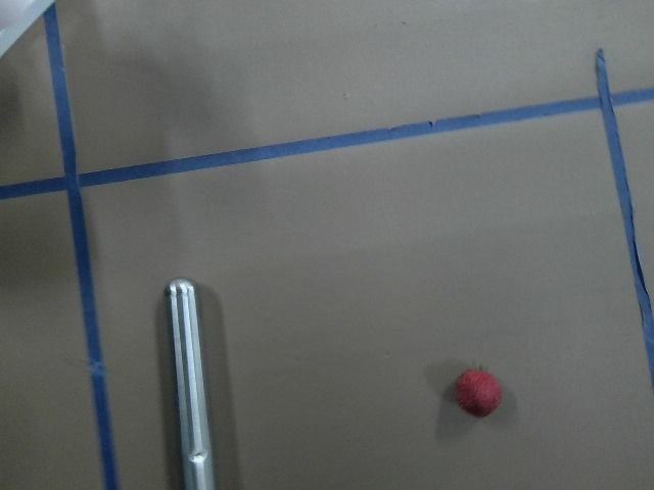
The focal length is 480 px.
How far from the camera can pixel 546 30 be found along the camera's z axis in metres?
0.358

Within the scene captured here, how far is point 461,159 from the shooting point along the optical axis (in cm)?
35.2

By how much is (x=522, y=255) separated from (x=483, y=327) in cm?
6.0

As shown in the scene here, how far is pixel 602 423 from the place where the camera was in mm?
344

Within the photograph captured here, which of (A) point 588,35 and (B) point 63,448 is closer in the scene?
(B) point 63,448

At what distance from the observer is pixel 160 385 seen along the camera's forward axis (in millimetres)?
337

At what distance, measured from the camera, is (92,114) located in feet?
1.133

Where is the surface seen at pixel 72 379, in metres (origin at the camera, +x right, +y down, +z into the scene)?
(-0.181, 0.093, 0.336)

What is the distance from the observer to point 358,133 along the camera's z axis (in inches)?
13.81

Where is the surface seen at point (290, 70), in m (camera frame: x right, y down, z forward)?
(-0.027, -0.131, 0.351)

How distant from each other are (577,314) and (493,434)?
10.7cm

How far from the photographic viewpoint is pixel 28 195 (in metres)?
0.341

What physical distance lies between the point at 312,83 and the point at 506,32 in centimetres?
15.2

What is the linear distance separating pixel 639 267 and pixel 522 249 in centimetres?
8.8

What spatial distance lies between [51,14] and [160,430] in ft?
1.025

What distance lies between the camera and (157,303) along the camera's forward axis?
340 millimetres

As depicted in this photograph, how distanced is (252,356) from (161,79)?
213 mm

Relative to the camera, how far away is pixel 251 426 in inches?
13.28

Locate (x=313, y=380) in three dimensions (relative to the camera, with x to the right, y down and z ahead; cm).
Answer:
(-1.0, 9.5, 34.0)
